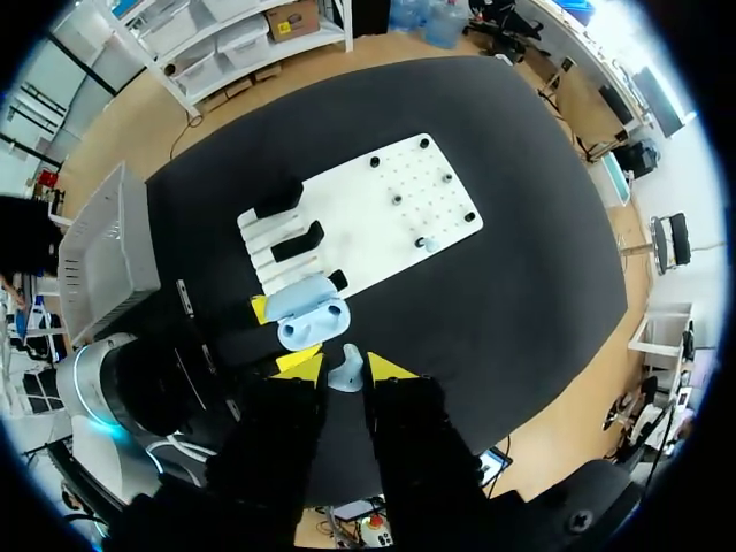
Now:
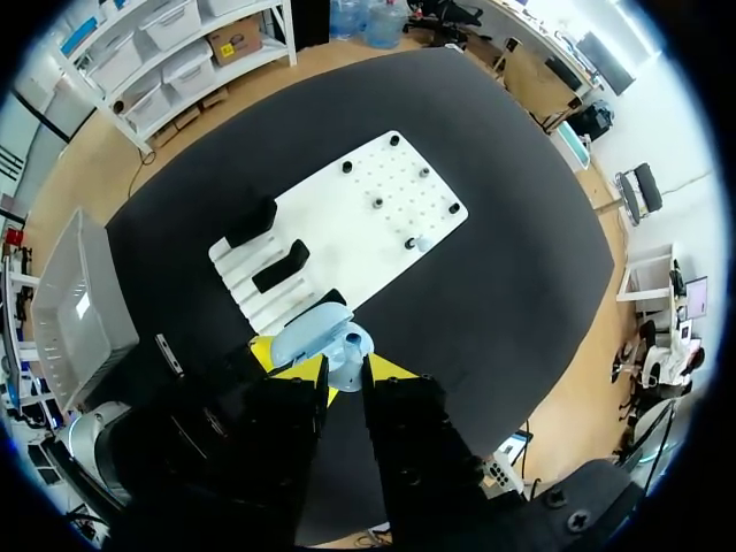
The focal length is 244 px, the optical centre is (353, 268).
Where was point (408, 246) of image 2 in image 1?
[418, 245]
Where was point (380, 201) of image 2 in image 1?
[399, 199]
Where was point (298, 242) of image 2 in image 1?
[316, 222]
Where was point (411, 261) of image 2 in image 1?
[417, 259]
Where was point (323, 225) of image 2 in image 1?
[343, 212]
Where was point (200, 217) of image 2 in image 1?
[235, 187]
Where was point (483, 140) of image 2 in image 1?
[514, 156]
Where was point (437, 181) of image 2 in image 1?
[458, 188]
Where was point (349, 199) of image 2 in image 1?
[371, 192]
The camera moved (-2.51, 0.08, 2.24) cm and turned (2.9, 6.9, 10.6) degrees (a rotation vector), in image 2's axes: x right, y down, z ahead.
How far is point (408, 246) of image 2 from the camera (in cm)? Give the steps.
Same point in image 1: (418, 245)
Lens distortion: small
Corrected for the turn = (418, 245) rotated by (-2.9, -6.9, -10.6) degrees = (383, 249)
Disparity in x = 383 - 408 = -25 px
Pixels from centre = 383 - 353 = 30 px
Depth = (focal length * move right - pixels from centre * move ahead) / disparity = (244 * (-2.51) - 30 * 2.24) / (-25) = (-612.44 - 67.2) / (-25) = -679.64 / (-25) = 27.2 cm
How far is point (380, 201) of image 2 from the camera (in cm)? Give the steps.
Same point in image 1: (399, 199)
Lens distortion: small
Corrected for the turn = (399, 199) rotated by (-2.9, -6.9, -10.6) degrees = (357, 208)
Disparity in x = 357 - 380 = -23 px
Pixels from centre = 357 - 353 = 4 px
Depth = (focal length * move right - pixels from centre * move ahead) / disparity = (244 * (-2.51) - 4 * 2.24) / (-23) = (-612.44 - 8.96) / (-23) = -621.4 / (-23) = 27.0 cm
